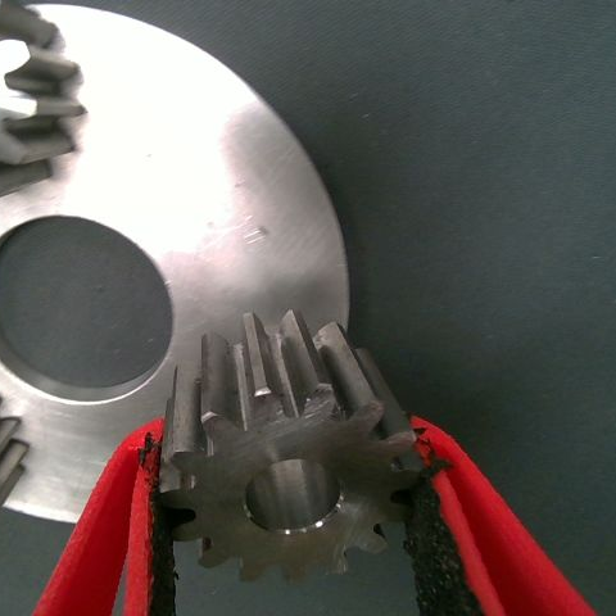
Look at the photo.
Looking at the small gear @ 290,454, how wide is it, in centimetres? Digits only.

3.9

